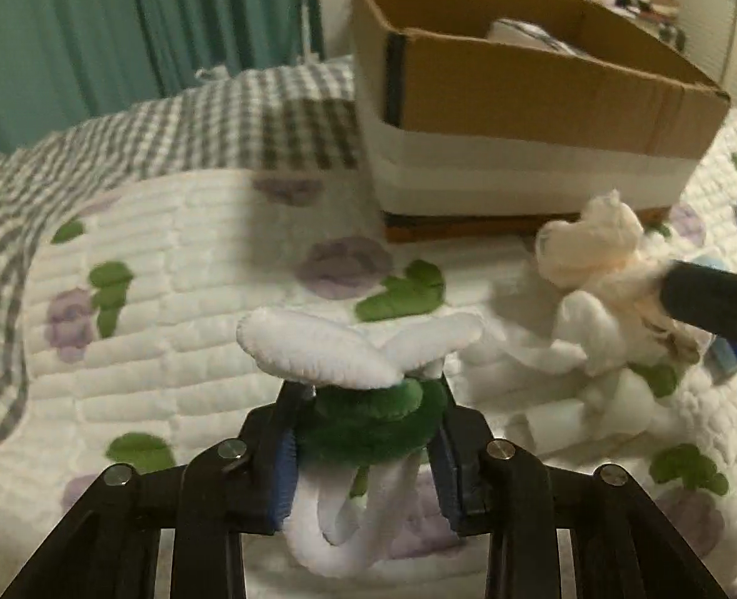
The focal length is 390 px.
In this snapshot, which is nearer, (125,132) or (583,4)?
(583,4)

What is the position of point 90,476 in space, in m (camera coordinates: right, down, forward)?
(-0.131, 0.086, 0.133)

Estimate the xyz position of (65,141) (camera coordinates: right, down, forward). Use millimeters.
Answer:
(-354, -179, 318)

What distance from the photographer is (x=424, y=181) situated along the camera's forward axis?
0.538 feet

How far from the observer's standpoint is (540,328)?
171 mm

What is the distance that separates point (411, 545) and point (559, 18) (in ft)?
1.271

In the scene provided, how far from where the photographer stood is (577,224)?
14.4 cm

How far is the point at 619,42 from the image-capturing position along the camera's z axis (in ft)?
0.686

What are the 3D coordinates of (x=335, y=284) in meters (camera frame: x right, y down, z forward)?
(-0.016, -0.007, 0.181)

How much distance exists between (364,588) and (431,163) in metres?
0.172

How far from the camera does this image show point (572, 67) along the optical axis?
0.117 m

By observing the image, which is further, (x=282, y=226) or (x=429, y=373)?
(x=282, y=226)

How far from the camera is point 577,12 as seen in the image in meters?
0.234

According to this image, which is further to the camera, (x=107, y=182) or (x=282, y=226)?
(x=107, y=182)

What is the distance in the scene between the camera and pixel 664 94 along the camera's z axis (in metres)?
0.124

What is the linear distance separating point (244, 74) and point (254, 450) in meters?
0.387

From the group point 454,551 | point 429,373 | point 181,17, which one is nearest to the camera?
point 429,373

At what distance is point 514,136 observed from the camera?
0.475 ft

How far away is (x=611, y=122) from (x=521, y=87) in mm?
54

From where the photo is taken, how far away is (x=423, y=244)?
7.85 inches

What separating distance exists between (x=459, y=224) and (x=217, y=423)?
0.491 feet

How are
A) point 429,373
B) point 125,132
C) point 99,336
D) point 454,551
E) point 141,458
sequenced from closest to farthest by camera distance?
point 429,373
point 454,551
point 141,458
point 99,336
point 125,132

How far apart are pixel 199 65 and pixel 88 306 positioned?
2006 millimetres
